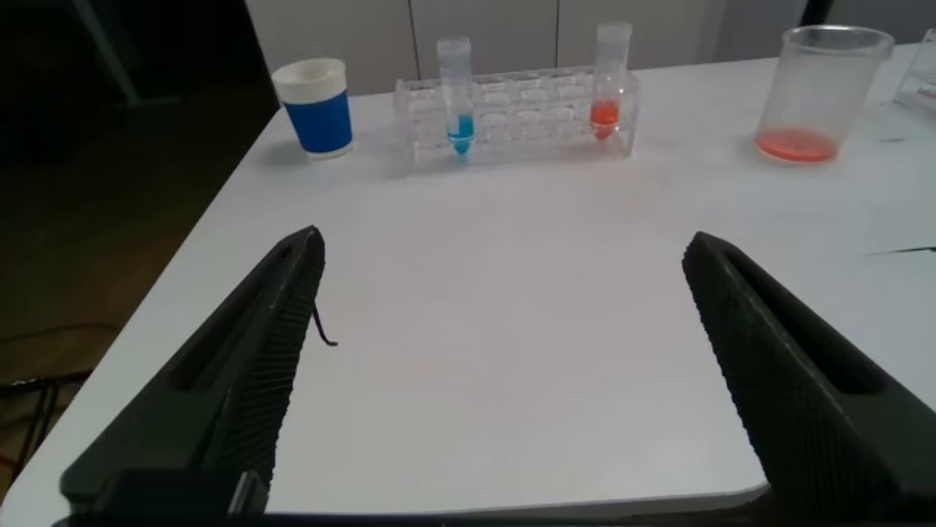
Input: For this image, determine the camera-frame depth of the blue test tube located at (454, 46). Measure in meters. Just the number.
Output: 0.437
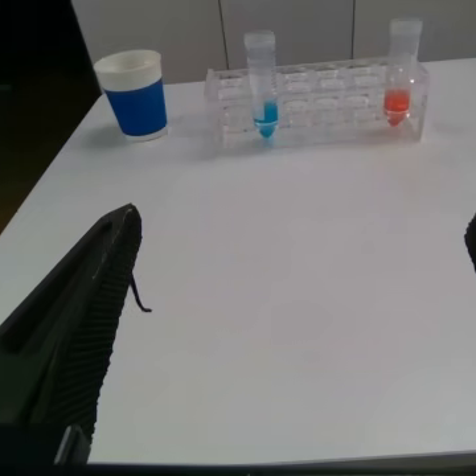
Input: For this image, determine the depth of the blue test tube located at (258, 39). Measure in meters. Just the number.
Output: 0.435
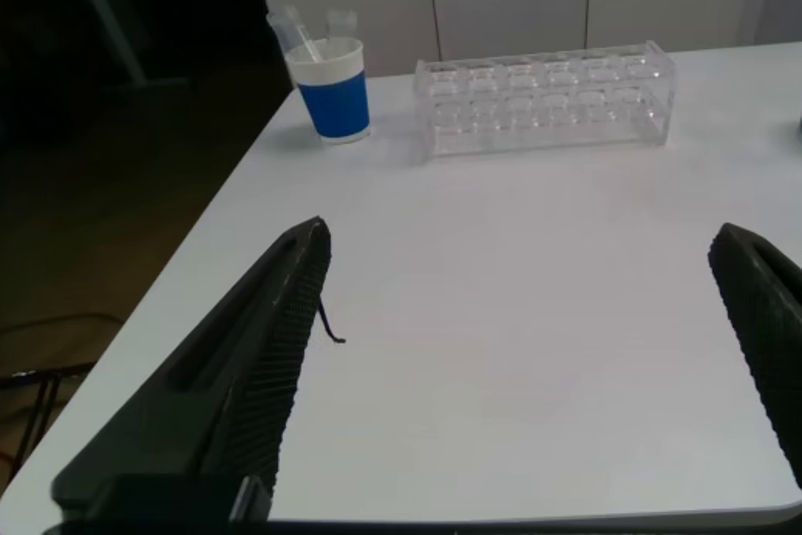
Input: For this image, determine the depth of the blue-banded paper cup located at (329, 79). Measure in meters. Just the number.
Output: 0.491
